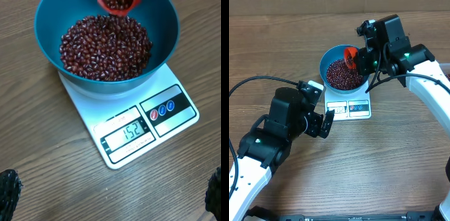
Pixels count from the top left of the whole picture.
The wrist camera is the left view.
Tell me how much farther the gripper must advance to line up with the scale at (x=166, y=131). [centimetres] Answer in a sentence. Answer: To be level with the scale at (x=166, y=131), the gripper must still advance 16 cm.
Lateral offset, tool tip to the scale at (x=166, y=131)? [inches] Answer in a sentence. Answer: The TCP must translate sideways to align with the scale at (x=166, y=131), by 3 in right.
